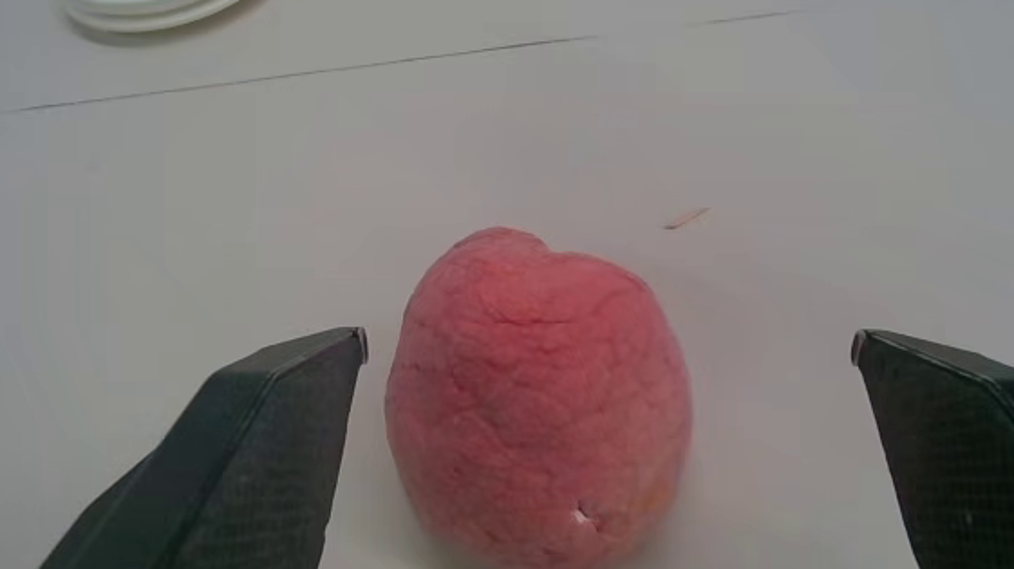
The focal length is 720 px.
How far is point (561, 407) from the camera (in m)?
0.12
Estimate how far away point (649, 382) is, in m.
0.13
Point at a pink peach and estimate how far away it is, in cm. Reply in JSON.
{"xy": [539, 405], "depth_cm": 11.8}
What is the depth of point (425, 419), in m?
0.13
